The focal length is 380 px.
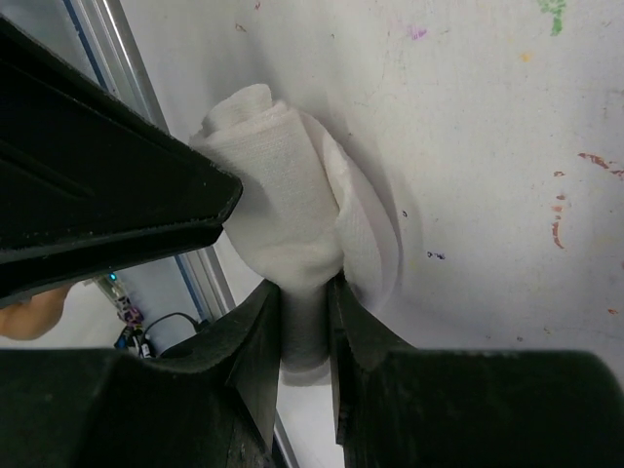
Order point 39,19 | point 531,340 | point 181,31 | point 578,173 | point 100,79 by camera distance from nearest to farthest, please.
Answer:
point 578,173 → point 531,340 → point 181,31 → point 100,79 → point 39,19

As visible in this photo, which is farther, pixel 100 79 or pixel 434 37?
pixel 100 79

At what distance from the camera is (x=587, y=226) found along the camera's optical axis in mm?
83

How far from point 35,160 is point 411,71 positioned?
0.303 feet

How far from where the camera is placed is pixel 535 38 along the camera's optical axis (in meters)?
0.076

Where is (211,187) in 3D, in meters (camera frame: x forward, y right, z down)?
(0.102, -0.029, -0.012)

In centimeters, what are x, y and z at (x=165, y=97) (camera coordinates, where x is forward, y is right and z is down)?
(21.8, -8.9, -7.7)

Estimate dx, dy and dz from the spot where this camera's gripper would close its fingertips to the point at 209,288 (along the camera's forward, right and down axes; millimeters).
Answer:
(158, -84, 27)

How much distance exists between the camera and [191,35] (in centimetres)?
17.0

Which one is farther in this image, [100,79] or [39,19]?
[39,19]

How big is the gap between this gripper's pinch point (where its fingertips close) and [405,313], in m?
0.039

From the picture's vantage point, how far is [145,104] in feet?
0.783

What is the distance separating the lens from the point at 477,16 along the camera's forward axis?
82 mm

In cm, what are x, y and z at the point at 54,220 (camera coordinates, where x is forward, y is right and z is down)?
(8.5, -5.9, -0.2)

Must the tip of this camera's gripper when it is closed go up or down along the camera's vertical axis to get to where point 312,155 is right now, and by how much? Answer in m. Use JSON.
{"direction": "up", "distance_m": 0.041}

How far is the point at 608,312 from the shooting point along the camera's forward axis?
87 millimetres

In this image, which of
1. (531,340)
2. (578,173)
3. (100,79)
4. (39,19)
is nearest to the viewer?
(578,173)

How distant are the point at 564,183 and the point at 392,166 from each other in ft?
0.155

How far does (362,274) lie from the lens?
12.5 centimetres

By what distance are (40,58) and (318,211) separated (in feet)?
0.255

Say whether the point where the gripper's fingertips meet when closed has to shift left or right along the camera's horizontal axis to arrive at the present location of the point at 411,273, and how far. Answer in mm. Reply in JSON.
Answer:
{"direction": "right", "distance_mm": 37}

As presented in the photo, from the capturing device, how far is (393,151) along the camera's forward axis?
11.4 cm

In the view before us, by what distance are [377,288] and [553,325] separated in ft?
0.169

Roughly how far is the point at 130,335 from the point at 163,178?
77.3 cm

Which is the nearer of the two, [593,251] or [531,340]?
[593,251]

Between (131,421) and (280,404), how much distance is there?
297mm

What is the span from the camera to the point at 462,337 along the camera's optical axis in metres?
0.125
